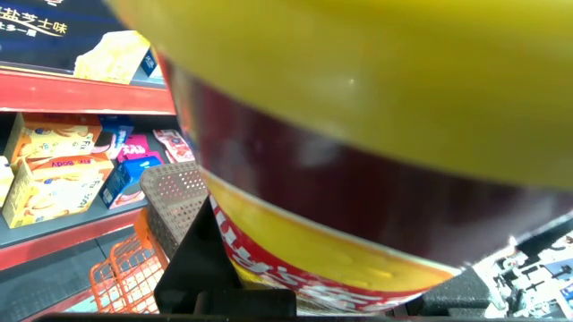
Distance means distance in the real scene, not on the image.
- Straight-line distance, the spot at pixel (78,37) to the spot at pixel (35,246)?
- 476 millimetres
- What depth does the camera see the spot at pixel (502,280) at?
- 1600 millimetres
- The spot at pixel (502,280) is how far from the spot at pixel (64,29)?
- 2147 millimetres
- I need to know which is nearer the camera, the spot at pixel (61,173) or the spot at pixel (71,42).
- the spot at pixel (71,42)
- I need the actual distance from the spot at pixel (59,271) to the spot at pixel (71,42), not the on-screen one.
- 848 millimetres
- Can you tell me whether the spot at pixel (78,37) or the spot at pixel (59,271) is closer to the camera?
- the spot at pixel (78,37)
- From the camera's point of view, is the spot at pixel (35,246) more than 400 millimetres away?
- yes
